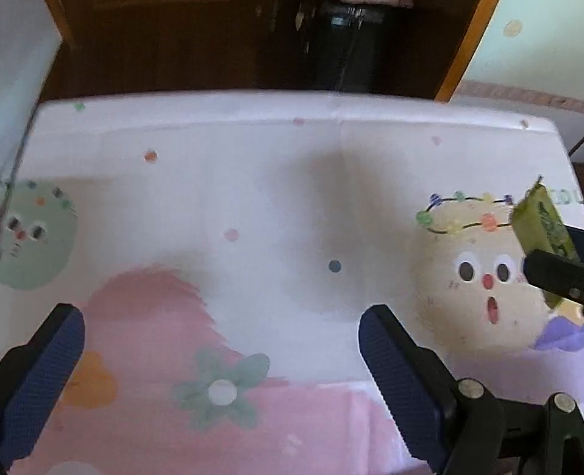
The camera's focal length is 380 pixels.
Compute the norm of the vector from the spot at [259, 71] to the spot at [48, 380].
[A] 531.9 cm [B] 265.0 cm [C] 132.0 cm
C
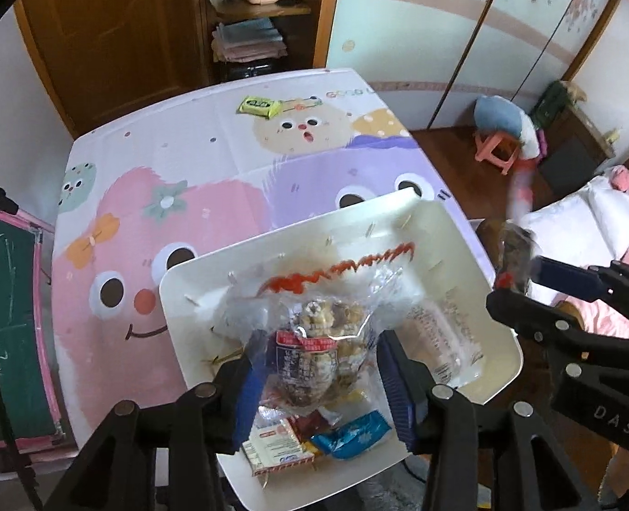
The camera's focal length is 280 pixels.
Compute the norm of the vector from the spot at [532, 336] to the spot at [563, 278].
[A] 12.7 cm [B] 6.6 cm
B
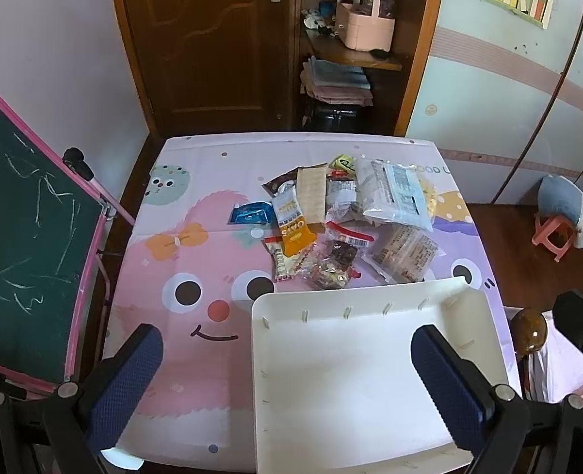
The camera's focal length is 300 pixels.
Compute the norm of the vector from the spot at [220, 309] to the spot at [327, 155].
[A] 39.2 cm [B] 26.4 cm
A
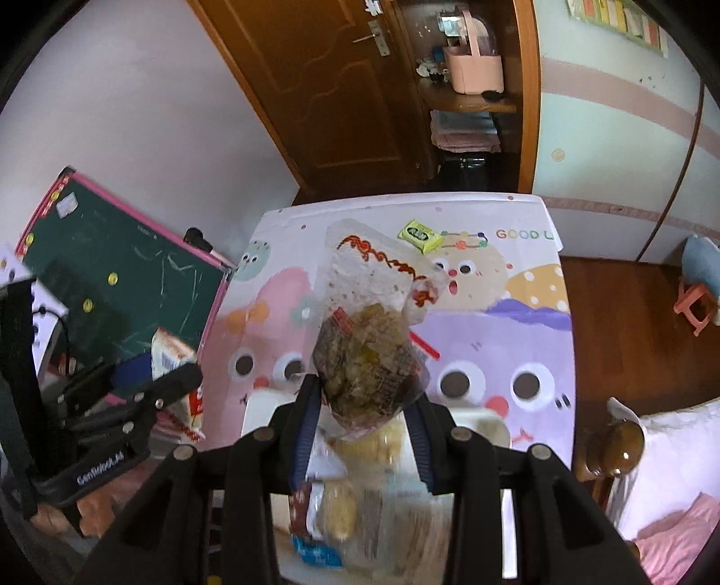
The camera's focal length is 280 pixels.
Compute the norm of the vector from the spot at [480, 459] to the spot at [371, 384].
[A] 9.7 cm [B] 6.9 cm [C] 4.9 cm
C
